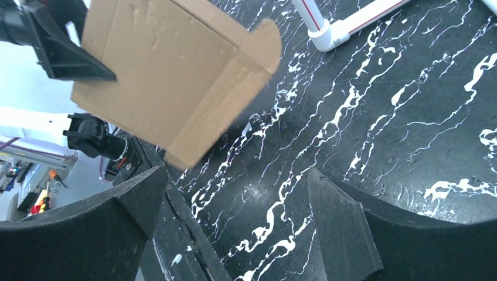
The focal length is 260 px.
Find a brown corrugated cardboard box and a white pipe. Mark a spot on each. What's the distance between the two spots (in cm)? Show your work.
Brown corrugated cardboard box: pixel (192, 65), depth: about 35.4 cm
White pipe: pixel (313, 17), depth: about 35.4 cm
Offset in the image plane: about 18.2 cm
Depth offset = 35.4 - 35.4 = 0.0 cm
Total distance = sqrt(offset in the image plane^2 + depth offset^2) = sqrt(18.2^2 + 0.0^2) = 18.2 cm
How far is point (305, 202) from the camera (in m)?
0.344
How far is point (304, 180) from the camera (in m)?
0.357
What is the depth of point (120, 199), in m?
0.095
